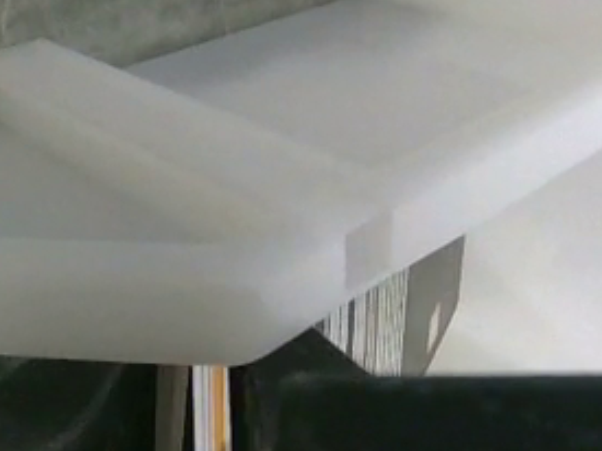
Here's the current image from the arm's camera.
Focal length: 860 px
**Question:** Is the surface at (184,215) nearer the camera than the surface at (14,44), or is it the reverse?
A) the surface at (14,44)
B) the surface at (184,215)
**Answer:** B) the surface at (184,215)

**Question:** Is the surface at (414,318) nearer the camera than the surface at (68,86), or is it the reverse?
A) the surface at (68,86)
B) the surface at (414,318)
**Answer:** A) the surface at (68,86)

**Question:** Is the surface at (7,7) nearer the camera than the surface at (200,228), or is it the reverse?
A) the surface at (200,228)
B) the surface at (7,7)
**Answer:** A) the surface at (200,228)

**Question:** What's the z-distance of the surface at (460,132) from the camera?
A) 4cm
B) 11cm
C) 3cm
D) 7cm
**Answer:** B) 11cm

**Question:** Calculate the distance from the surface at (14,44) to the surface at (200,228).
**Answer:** 6cm

